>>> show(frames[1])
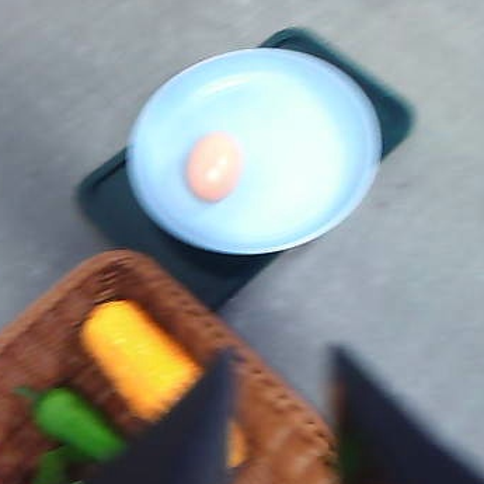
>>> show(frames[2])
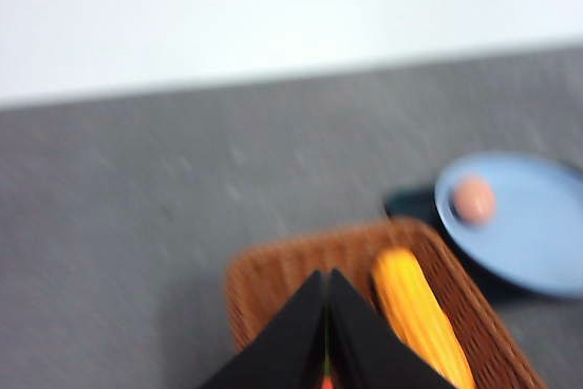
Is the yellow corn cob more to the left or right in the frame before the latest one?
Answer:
left
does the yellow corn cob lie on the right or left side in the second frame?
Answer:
right
